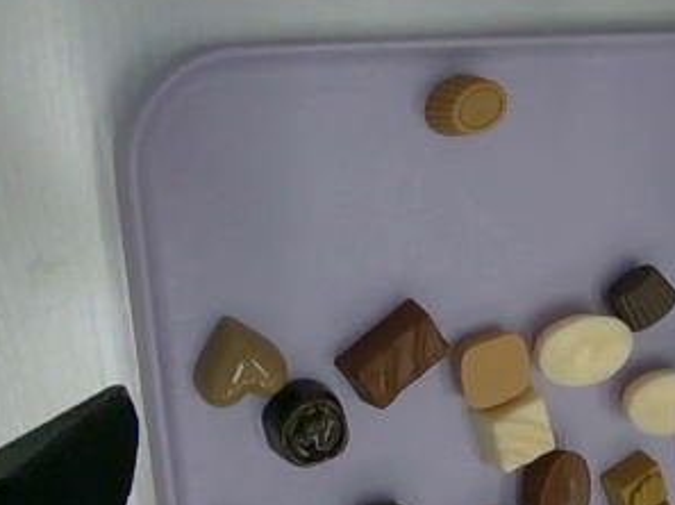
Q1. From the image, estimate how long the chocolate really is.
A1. about 0.035 meters

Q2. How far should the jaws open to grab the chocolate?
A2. about 0.023 meters

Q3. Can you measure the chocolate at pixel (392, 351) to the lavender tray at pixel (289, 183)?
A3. about 0.065 meters

